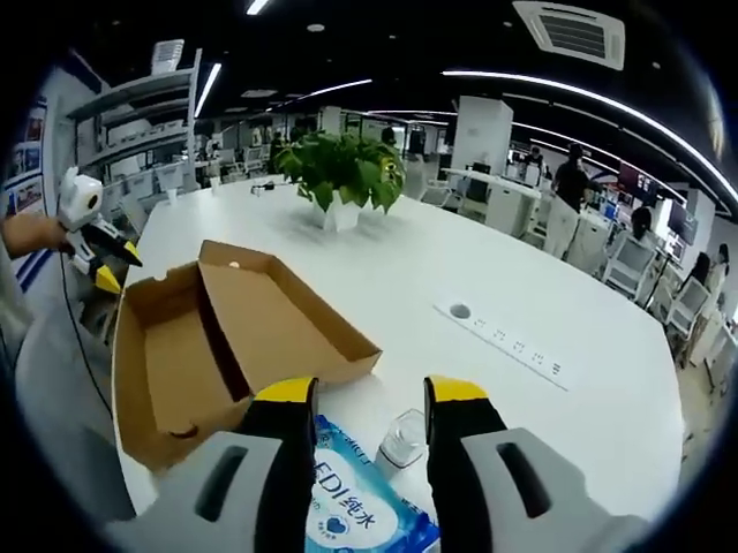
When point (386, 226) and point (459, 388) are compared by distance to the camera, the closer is point (459, 388).
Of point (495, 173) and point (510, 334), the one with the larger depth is point (495, 173).
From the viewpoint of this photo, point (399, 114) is 526.6 cm away.
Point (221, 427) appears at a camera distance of 14.3 cm.
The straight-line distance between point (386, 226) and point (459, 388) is 69.6 cm.
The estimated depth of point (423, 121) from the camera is 518.7 cm.
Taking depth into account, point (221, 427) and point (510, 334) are 43.3 cm apart.
